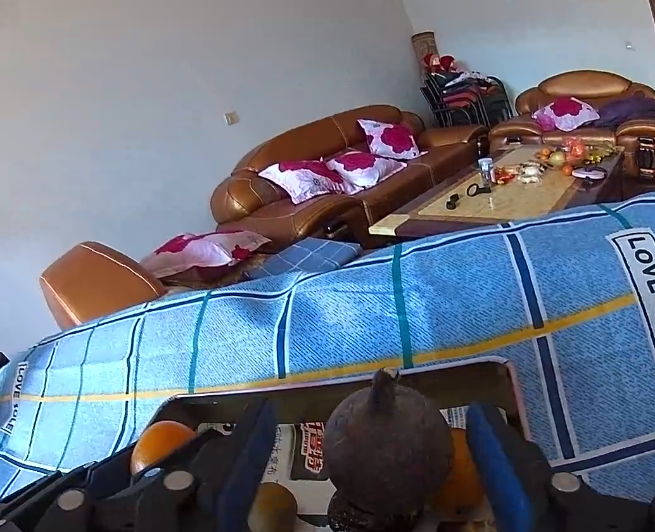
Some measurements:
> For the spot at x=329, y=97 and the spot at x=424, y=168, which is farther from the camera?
spot at x=329, y=97
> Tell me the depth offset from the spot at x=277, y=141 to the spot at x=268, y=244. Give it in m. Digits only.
-0.82
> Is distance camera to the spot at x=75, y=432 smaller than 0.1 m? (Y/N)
N
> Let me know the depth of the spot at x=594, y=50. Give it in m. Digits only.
2.57
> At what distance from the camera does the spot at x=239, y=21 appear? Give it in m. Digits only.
2.49
